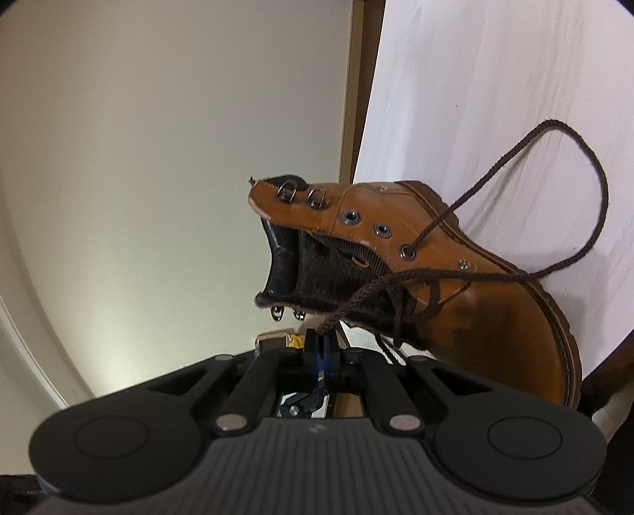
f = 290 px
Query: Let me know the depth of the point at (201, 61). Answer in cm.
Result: 113.4 cm
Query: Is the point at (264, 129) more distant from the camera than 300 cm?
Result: No
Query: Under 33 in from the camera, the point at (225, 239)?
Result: No
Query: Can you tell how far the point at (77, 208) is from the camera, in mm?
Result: 1247 mm
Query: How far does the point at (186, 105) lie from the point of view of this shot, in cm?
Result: 122.8 cm
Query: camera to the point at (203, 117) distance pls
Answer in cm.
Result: 129.2 cm
